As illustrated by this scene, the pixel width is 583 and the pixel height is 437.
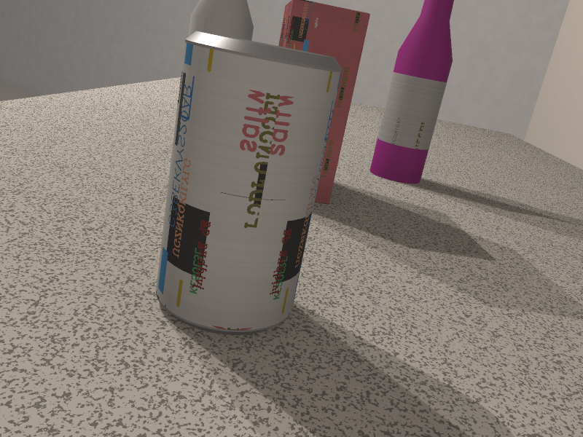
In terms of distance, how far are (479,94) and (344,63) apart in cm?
255.1

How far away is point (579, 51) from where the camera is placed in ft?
4.085

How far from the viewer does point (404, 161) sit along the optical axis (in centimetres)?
59.0

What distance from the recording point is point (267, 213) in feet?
0.697

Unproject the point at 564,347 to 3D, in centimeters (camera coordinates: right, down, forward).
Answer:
(14.5, 6.9, 28.1)

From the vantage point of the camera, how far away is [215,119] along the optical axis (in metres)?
0.201

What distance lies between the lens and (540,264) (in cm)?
41.0

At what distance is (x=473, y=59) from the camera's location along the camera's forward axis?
272.1 centimetres

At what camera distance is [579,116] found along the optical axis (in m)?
1.175

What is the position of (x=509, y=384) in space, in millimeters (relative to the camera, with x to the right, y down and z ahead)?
(97, 74, 236)

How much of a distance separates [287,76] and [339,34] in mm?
239

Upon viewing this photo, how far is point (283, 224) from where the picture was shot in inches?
8.60

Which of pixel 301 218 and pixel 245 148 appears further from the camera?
pixel 301 218

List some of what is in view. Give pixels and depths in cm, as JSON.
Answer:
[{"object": "can", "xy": [243, 180], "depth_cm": 20.6}]

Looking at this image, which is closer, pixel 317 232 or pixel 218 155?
pixel 218 155

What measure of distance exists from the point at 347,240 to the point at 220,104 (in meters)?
0.201

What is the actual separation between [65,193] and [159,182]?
81 mm

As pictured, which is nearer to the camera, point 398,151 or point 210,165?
point 210,165
